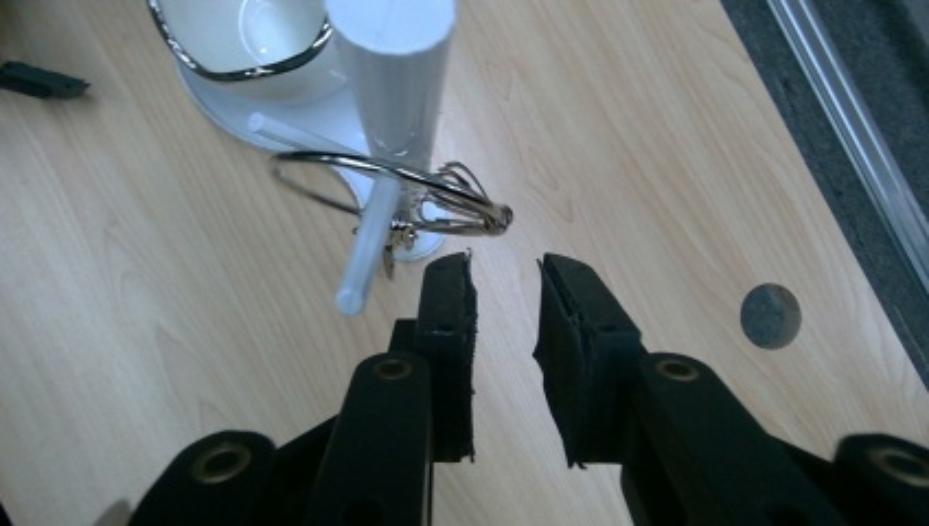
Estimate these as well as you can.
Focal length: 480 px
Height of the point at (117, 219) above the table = 0.0 cm
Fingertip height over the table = 21.8 cm
